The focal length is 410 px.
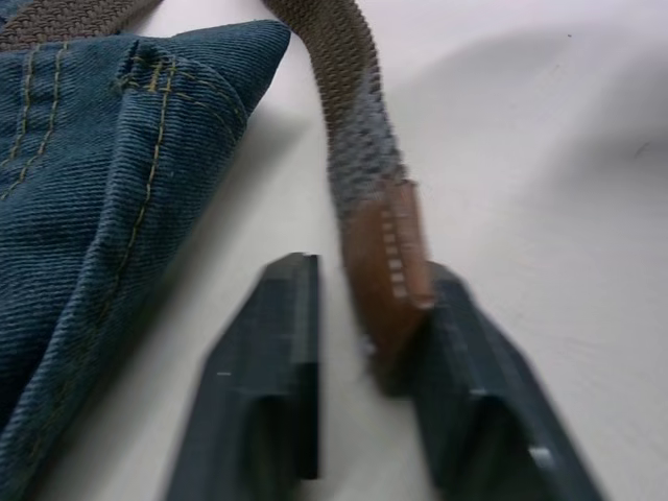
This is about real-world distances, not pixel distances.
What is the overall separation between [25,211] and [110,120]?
0.089 ft

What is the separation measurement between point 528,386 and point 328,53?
0.121 m

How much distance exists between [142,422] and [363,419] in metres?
0.044

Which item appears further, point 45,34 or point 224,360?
point 45,34

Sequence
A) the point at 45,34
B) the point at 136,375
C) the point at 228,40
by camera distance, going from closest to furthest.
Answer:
1. the point at 136,375
2. the point at 228,40
3. the point at 45,34

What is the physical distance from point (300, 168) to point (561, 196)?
7.6 centimetres

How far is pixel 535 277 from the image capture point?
0.322 feet

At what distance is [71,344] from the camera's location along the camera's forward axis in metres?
0.070

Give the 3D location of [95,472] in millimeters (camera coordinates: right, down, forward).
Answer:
(-44, 42, 75)

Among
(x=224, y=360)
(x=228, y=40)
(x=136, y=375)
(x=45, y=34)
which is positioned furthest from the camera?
(x=45, y=34)

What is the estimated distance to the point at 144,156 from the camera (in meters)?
0.087

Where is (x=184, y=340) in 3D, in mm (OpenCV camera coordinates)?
(-32, 21, 90)

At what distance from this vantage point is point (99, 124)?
94mm

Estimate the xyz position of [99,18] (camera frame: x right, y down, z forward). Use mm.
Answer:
(-98, -97, 171)

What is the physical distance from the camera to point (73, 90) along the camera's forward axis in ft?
0.342

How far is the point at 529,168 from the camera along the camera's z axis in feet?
0.397

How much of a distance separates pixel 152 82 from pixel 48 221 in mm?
40

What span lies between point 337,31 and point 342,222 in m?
0.079

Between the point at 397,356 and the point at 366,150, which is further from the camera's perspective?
the point at 366,150

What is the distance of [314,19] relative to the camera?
0.151 metres

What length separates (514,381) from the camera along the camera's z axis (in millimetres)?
61

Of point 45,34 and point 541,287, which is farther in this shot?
point 45,34

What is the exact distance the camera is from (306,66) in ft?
0.490
